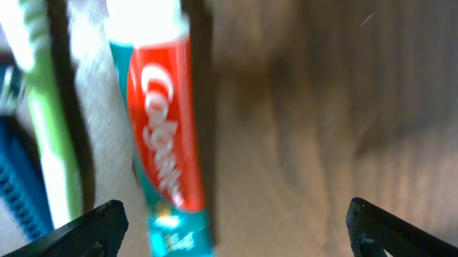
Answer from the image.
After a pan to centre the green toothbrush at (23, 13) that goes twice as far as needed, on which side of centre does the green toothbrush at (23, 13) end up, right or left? right
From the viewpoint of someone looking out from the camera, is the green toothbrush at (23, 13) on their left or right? left
